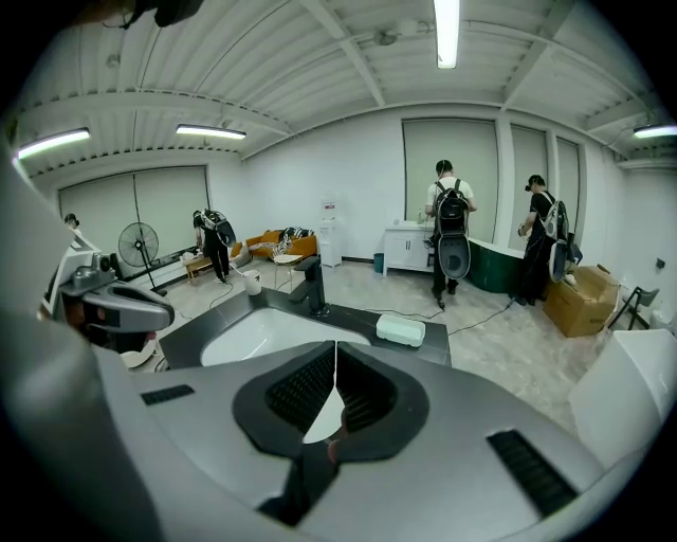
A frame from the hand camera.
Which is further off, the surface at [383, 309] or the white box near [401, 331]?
surface at [383, 309]
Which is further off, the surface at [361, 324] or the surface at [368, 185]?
surface at [368, 185]
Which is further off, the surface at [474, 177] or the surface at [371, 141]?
surface at [371, 141]
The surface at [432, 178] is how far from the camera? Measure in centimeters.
217
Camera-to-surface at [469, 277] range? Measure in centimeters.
209
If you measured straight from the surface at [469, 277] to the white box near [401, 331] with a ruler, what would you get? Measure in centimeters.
255
